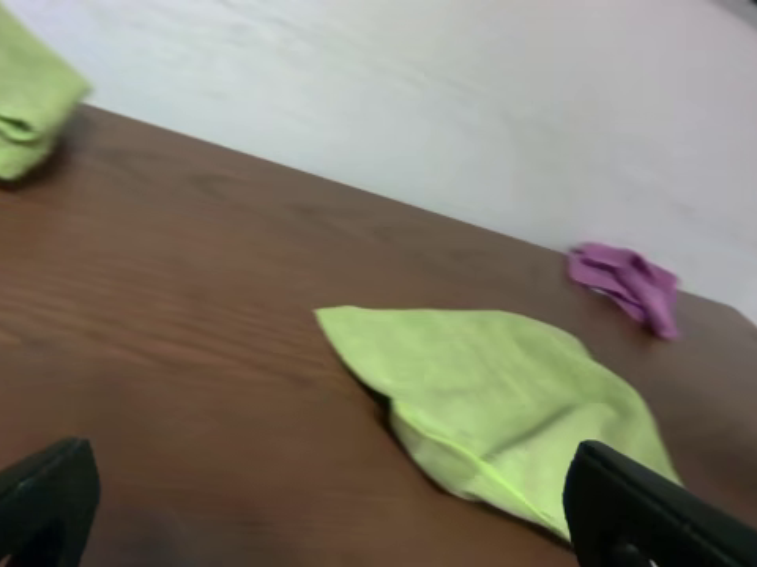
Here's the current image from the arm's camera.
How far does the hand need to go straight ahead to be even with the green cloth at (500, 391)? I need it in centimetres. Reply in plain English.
The forward distance from the fingertips along the gripper's axis to the green cloth at (500, 391) is 27.8 cm.
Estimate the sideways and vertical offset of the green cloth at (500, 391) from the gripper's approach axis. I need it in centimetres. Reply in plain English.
In the end effector's frame, pointing the fingers straight at the green cloth at (500, 391) calls for a shift of 14.7 cm right and 20.0 cm down.
